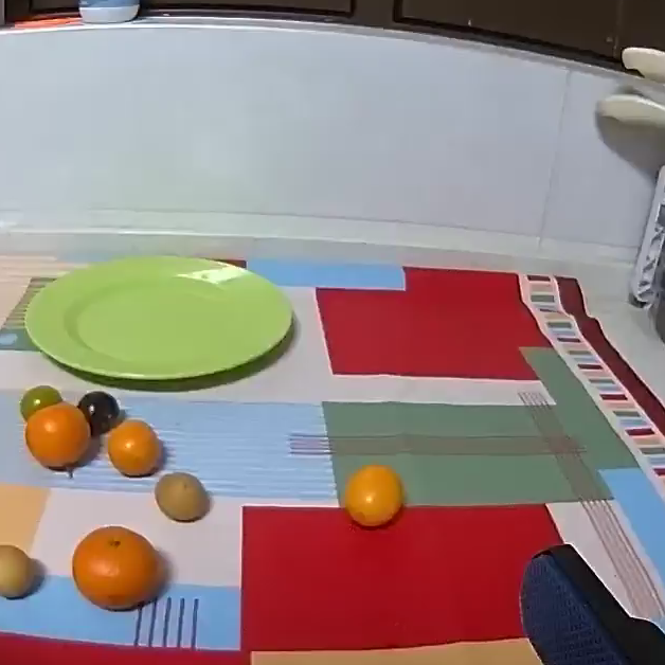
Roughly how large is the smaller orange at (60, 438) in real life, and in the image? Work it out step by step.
Physical size ≈ 3.7 cm
Opposite edges: (35, 413), (80, 458)
Apparent size = √((80 - 35)² + (458 - 413)²) = 64 px
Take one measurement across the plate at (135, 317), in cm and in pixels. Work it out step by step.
Physical size ≈ 21.8 cm
Opposite edges: (24, 319), (292, 319)
Apparent size = 292 - 24 = 268 px
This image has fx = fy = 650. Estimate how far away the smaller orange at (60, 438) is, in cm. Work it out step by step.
Distance from the camera = focal length × physical size / apparent size = 650 × 3.7 / 64 = 37.6 cm
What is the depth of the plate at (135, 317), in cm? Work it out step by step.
Distance from the camera = focal length × physical size / apparent size = 650 × 21.8 / 268 = 52.9 cm
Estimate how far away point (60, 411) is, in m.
0.37
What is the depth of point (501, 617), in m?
0.29
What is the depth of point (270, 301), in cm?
55.7
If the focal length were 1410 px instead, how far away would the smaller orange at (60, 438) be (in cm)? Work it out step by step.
Distance from the camera = focal length × physical size / apparent size = 1410 × 3.7 / 64 = 81.5 cm
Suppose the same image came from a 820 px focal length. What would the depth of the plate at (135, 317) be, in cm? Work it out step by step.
Distance from the camera = focal length × physical size / apparent size = 820 × 21.8 / 268 = 66.7 cm
